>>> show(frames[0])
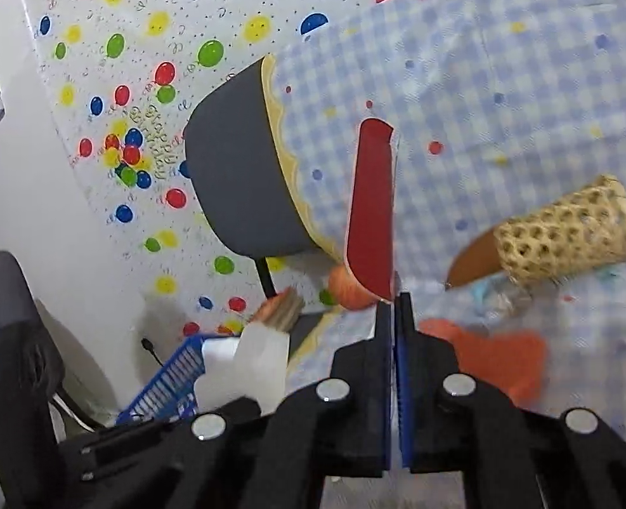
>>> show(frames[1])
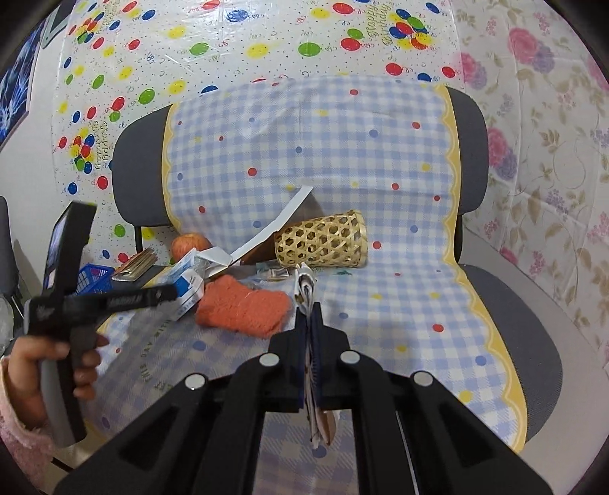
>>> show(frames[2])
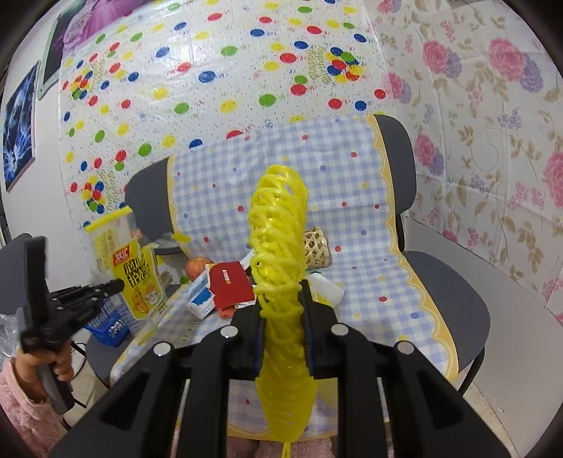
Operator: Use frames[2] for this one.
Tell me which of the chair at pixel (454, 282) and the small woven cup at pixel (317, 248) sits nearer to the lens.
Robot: chair
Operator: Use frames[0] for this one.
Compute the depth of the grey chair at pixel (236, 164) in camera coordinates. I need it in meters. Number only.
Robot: 0.558
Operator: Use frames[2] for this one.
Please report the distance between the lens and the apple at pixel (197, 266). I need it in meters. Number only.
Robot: 0.539
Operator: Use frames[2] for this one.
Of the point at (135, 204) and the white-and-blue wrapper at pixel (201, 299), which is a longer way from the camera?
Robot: point at (135, 204)
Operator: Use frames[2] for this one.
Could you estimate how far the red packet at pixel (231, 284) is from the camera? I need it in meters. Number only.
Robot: 0.387
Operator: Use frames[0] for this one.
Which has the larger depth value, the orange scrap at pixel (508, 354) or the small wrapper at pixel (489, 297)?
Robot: small wrapper
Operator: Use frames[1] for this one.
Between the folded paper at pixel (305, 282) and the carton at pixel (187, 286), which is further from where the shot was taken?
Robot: carton
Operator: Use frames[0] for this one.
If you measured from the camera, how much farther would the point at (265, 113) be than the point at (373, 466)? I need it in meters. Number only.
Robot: 0.441
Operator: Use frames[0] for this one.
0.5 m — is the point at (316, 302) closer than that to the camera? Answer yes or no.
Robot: no
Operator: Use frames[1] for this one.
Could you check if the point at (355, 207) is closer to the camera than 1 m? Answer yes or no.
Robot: yes
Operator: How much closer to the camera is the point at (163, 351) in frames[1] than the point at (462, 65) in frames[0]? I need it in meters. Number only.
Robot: 0.126
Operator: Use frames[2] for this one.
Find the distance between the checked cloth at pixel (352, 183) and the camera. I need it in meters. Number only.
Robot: 0.484
